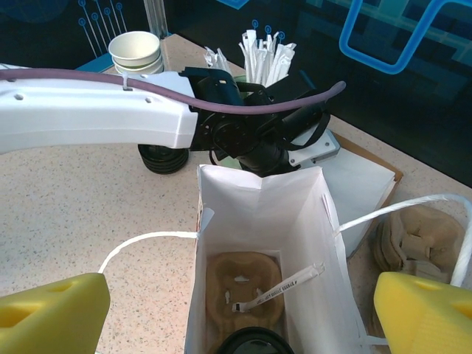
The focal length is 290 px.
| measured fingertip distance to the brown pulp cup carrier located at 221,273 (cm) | 35.5 |
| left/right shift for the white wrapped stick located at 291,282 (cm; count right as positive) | +5.5 |
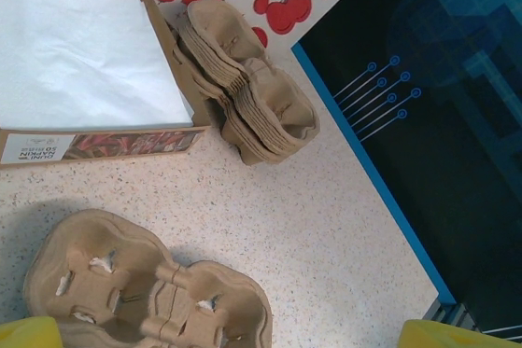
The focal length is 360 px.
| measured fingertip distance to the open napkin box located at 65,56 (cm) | 36.1 |
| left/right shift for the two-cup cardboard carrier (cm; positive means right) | -5.5 |
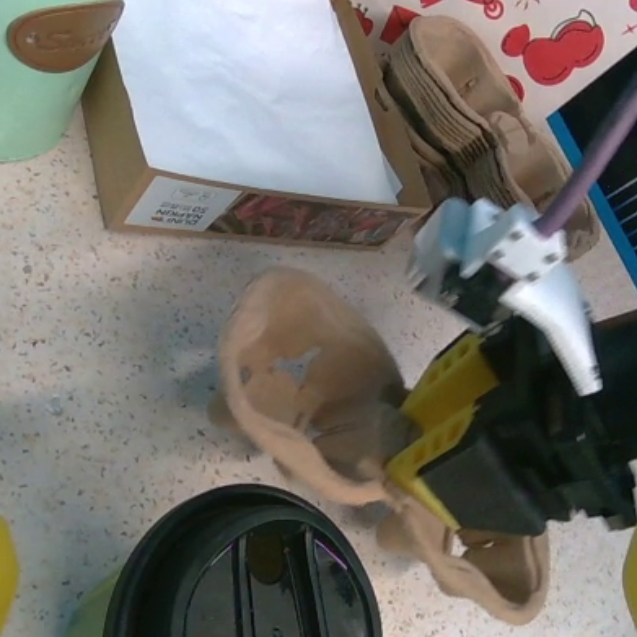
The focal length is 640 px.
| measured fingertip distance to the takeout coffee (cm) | 9.4 |
